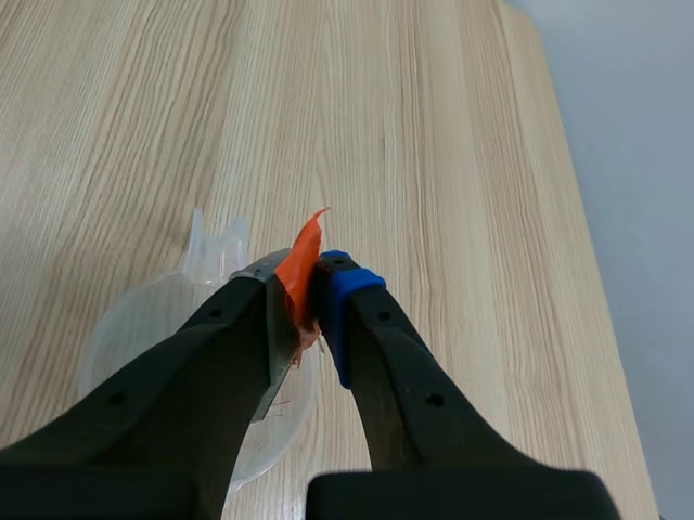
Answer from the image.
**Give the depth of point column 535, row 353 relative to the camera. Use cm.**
37.4

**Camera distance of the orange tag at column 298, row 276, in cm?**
11.0

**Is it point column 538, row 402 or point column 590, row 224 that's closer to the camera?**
point column 538, row 402

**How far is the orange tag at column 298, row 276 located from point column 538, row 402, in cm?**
32.0

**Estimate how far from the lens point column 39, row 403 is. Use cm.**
21.9

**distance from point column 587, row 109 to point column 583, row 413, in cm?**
48.4

